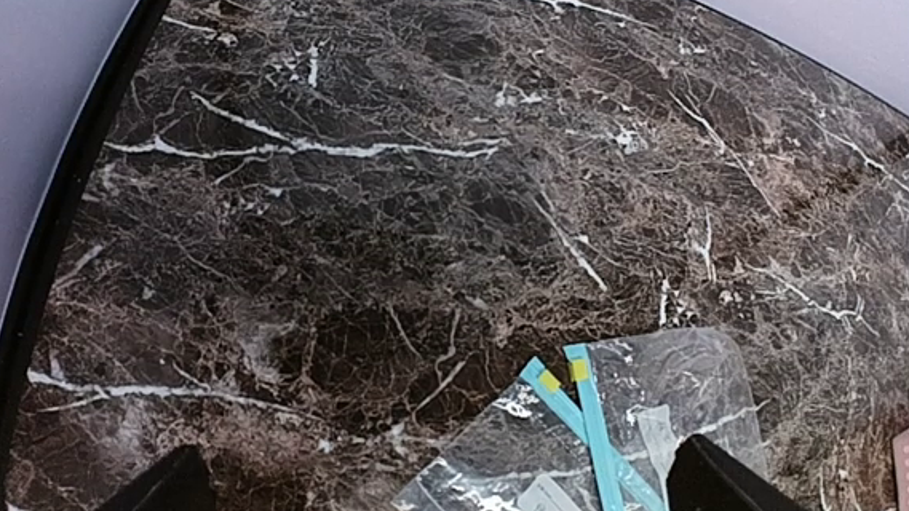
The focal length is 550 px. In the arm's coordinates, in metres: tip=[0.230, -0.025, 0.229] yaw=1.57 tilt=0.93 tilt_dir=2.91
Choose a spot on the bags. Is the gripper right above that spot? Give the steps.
Bags: pixel (611, 452)
Going straight down, the gripper lands at: (327, 457)
Gap right in the picture ≈ 0.185 m
Gap up in the picture ≈ -0.004 m
Picture right, in the arm's axes = (cos(yaw), sin(yaw)) = (cos(1.57), sin(1.57)) = (0.001, 1.000)
Picture up, in the arm's axes = (-sin(yaw), cos(yaw)) = (-1.000, 0.001)
Move = gap right × picture right + gap up × picture up = 0.185 × (0.001, 1.000) + (-0.004) × (-1.000, 0.001) = (0.004, 0.185) m
Goal = tip + move = (0.230, -0.025) + (0.004, 0.185) = (0.234, 0.160) m
Length of the move = √(0.004² + 0.185²) = 0.185 m
Lined up (within 0.02 m)? 0.185 ≥ 0.02, so no
